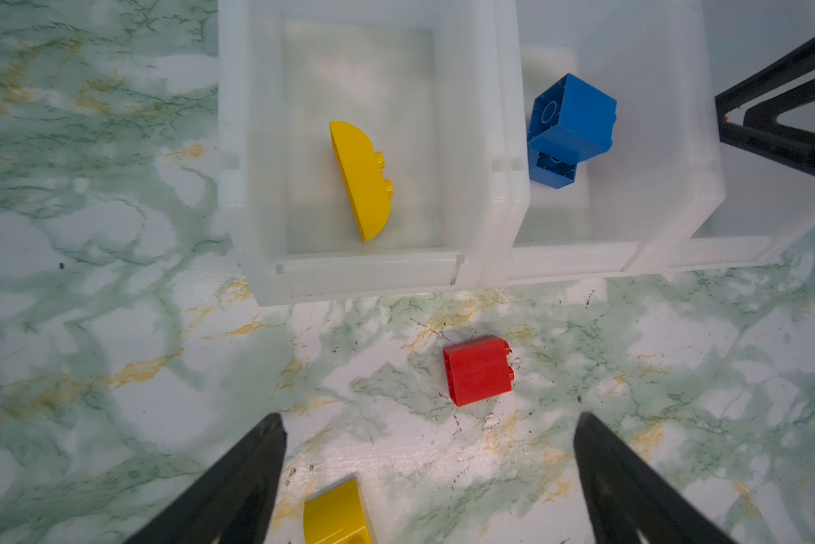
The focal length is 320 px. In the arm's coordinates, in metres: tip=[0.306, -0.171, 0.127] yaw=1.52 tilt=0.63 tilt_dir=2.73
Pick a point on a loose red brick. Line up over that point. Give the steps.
Loose red brick: at (478, 370)
Spot straight below the gripper: (377, 352)
Offset right in the image ≈ 0.063 m
Offset up in the image ≈ -0.011 m
Image right, in the arm's axes = (cos(yaw), sin(yaw)) = (cos(1.52), sin(1.52)) = (0.051, 0.999)
Image up, in the arm's axes = (-sin(yaw), cos(yaw)) = (-0.999, 0.051)
Move = offset right × image right + offset up × image up = 0.063 × (0.051, 0.999) + (-0.011) × (-0.999, 0.051) = (0.014, 0.062) m
New position = tip + move = (0.306, -0.171) + (0.014, 0.062) = (0.320, -0.109) m
Length of the move = √(0.014² + 0.062²) = 0.064 m
Already lined up (within 0.02 m)? 0.064 ≥ 0.02, so no
